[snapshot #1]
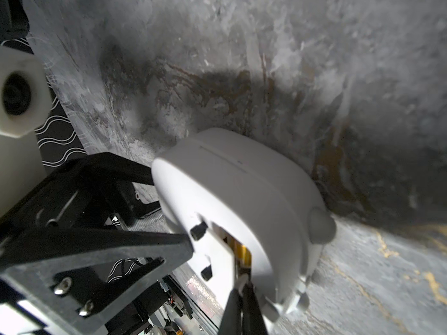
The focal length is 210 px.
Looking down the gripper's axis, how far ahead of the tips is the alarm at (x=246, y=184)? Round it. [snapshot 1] About 1cm
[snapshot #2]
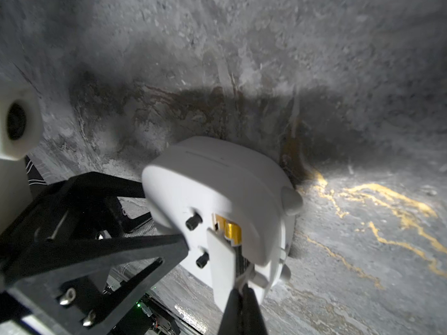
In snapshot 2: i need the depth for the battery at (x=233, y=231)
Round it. About 10cm
